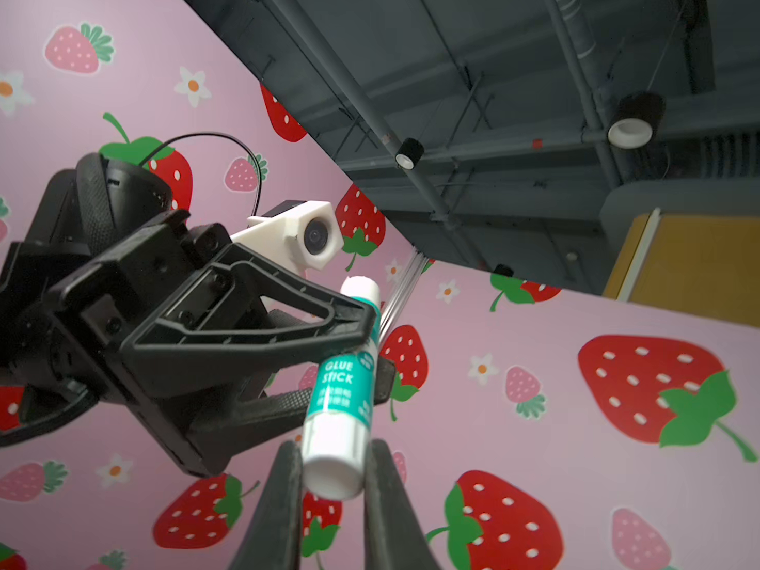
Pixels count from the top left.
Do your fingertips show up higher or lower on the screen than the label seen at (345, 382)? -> lower
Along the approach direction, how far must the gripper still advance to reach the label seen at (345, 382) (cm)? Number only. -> 1.5
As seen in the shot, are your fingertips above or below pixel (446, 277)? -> below
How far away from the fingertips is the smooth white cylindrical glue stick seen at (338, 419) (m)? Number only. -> 0.013
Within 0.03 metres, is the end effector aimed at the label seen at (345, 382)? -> yes
